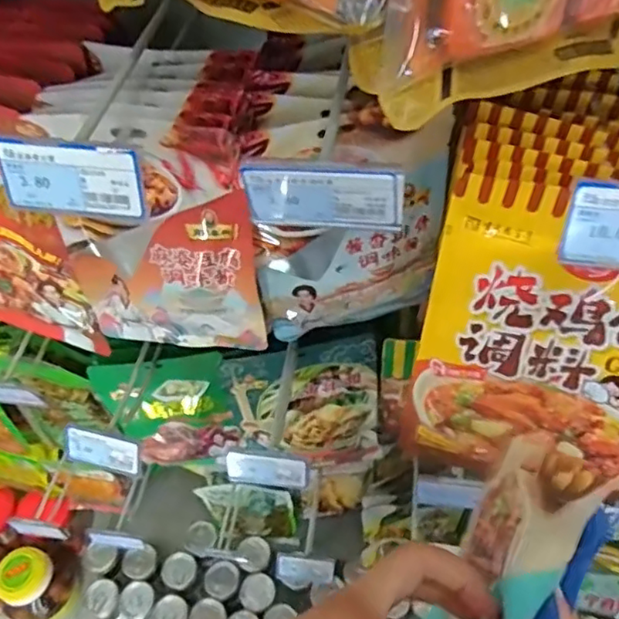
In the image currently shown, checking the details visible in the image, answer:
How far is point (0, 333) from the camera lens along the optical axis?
2.788 feet

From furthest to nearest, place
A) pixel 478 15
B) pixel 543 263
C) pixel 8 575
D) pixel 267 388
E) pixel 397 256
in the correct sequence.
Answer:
pixel 8 575 > pixel 267 388 > pixel 397 256 > pixel 543 263 > pixel 478 15

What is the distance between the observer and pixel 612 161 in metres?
0.365

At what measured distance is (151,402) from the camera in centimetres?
74.5

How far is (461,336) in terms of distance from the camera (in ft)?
1.377

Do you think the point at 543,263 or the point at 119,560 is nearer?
the point at 543,263

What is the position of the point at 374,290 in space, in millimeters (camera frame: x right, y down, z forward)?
(53, -15, 493)

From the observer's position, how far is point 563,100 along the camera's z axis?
1.345 ft

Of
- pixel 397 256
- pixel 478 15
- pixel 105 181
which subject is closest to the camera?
pixel 478 15

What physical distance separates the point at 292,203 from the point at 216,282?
0.161 m

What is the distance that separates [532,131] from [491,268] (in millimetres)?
90

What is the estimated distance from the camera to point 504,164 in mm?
366

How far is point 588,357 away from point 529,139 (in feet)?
0.476

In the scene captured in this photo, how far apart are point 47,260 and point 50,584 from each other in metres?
0.900

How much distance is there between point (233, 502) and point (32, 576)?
0.432 meters

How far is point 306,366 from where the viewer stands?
0.731m

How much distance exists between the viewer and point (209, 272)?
17.86 inches

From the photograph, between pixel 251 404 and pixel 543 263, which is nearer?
pixel 543 263

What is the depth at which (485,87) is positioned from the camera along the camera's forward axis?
289 millimetres

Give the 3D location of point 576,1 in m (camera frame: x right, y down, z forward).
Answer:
(0.123, -0.142, 0.281)

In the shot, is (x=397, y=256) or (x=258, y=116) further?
(x=397, y=256)

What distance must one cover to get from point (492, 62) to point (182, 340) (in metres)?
0.337

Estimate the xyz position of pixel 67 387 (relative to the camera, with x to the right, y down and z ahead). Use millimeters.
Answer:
(-303, 97, 762)
